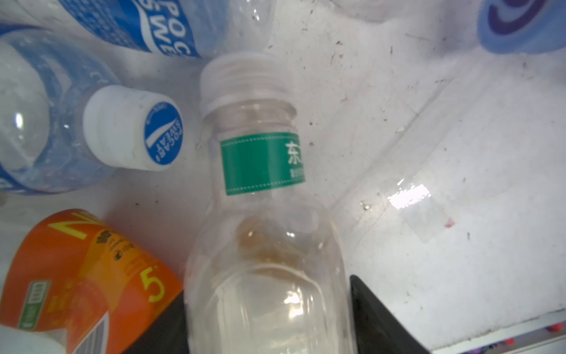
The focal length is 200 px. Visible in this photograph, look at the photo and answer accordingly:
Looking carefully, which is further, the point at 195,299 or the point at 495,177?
the point at 495,177

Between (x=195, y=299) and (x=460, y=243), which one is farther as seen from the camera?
(x=460, y=243)

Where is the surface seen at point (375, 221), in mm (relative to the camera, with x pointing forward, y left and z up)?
(111, -54, -25)

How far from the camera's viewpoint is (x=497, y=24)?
74 millimetres

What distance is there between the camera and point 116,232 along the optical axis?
0.326 ft

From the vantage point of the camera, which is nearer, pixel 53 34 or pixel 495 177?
pixel 53 34

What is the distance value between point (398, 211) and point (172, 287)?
0.12 m

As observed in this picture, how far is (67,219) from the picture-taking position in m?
0.10

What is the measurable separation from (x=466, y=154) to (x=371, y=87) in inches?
2.32

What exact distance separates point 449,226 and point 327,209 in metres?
0.07

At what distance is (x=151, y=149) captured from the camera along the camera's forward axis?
2.98 inches

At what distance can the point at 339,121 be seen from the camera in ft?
0.35

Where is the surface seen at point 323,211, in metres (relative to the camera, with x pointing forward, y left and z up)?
(0.111, -0.025, -0.019)

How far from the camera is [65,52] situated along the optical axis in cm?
7.4

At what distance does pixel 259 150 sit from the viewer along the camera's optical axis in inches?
2.73

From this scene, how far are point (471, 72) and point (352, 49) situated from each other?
0.06 metres

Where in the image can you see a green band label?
(262, 162)

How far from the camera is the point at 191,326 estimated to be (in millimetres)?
70
